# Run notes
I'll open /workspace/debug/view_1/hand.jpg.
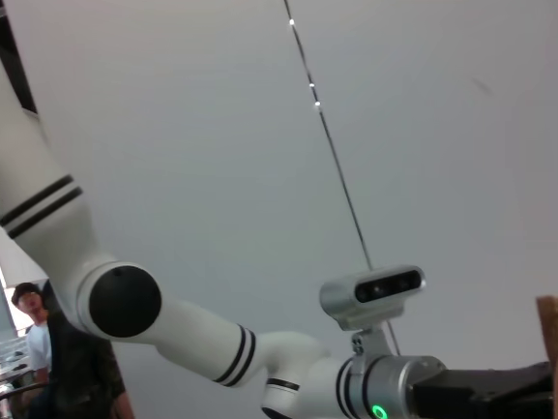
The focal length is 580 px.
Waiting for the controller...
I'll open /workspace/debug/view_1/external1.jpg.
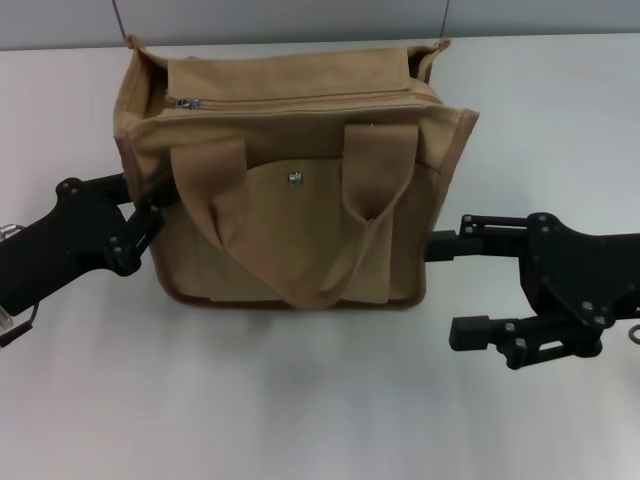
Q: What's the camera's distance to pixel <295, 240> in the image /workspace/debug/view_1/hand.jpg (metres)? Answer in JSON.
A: {"result_m": 0.840}
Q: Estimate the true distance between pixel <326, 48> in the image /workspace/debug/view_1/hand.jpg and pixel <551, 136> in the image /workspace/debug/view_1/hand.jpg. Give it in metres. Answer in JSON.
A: {"result_m": 0.340}
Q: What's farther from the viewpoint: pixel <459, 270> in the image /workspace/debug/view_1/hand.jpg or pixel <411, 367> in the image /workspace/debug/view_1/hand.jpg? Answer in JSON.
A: {"result": "pixel <459, 270> in the image /workspace/debug/view_1/hand.jpg"}
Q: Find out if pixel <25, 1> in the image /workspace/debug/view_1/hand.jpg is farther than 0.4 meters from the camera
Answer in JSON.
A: {"result": true}
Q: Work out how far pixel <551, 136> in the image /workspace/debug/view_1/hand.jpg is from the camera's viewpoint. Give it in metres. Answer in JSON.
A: {"result_m": 0.826}
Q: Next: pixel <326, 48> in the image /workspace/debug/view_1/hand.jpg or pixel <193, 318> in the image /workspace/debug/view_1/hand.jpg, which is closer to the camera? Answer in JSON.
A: {"result": "pixel <193, 318> in the image /workspace/debug/view_1/hand.jpg"}
